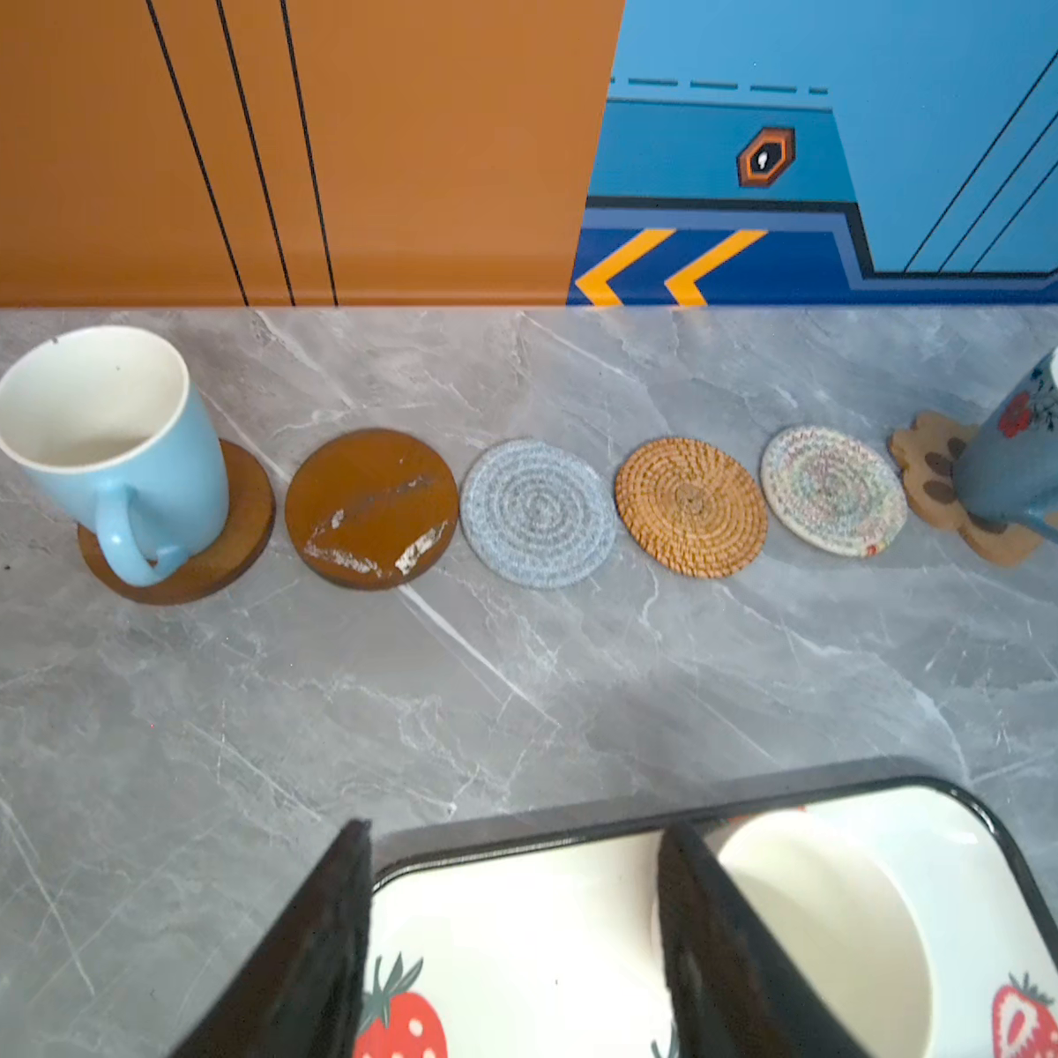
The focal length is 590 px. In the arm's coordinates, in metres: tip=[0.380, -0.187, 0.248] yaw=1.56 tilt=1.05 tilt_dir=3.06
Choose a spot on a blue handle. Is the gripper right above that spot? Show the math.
Blue handle: at (134, 570)
Where the gripper would land: (453, 913)
Gap right in the picture ≈ -0.149 m
Gap up in the picture ≈ 0.120 m
Picture right, in the arm's axes = (cos(yaw), sin(yaw)) = (cos(1.56), sin(1.56)) = (0.011, 1.000)
Picture up, in the arm's axes = (-sin(yaw), cos(yaw)) = (-1.000, 0.011)
Move = gap right × picture right + gap up × picture up = -0.149 × (0.011, 1.000) + 0.120 × (-1.000, 0.011) = (-0.122, -0.148) m
Target = tip + move = (0.380, -0.187) + (-0.122, -0.148) = (0.258, -0.335) m
Length of the move = √((-0.122)² + (-0.148)²) = 0.192 m
Lined up (within 0.02 m)? 0.192 ≥ 0.02, so no
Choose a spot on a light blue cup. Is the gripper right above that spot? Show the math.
Light blue cup: at (99, 416)
Where the gripper would land: (453, 913)
Gap right in the picture ≈ -0.198 m
Gap up in the picture ≈ 0.209 m
Picture right, in the arm's axes = (cos(yaw), sin(yaw)) = (cos(1.56), sin(1.56)) = (0.011, 1.000)
Picture up, in the arm's axes = (-sin(yaw), cos(yaw)) = (-1.000, 0.011)
Move = gap right × picture right + gap up × picture up = -0.198 × (0.011, 1.000) + 0.209 × (-1.000, 0.011) = (-0.211, -0.196) m
Target = tip + move = (0.380, -0.187) + (-0.211, -0.196) = (0.169, -0.383) m
Length of the move = √((-0.211)² + (-0.196)²) = 0.288 m
Lined up (within 0.02 m)? 0.288 ≥ 0.02, so no
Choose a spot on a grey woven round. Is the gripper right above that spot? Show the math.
Grey woven round: at (533, 497)
Where the gripper would land: (453, 913)
Gap right in the picture ≈ 0.044 m
Gap up in the picture ≈ 0.223 m
Picture right, in the arm's axes = (cos(yaw), sin(yaw)) = (cos(1.56), sin(1.56)) = (0.011, 1.000)
Picture up, in the arm's axes = (-sin(yaw), cos(yaw)) = (-1.000, 0.011)
Move = gap right × picture right + gap up × picture up = 0.044 × (0.011, 1.000) + 0.223 × (-1.000, 0.011) = (-0.223, 0.046) m
Target = tip + move = (0.380, -0.187) + (-0.223, 0.046) = (0.157, -0.141) m
Length of the move = √((-0.223)² + 0.046²) = 0.228 m
Lined up (within 0.02 m)? 0.228 ≥ 0.02, so no
